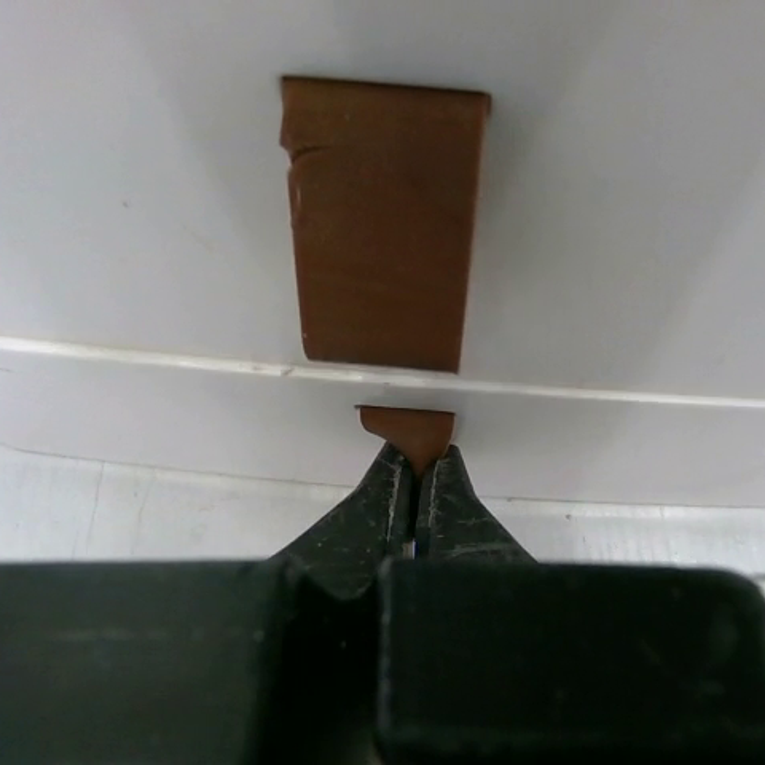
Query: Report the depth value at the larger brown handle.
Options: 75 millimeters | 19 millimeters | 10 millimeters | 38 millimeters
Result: 75 millimeters
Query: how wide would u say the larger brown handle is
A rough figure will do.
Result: 22 millimeters
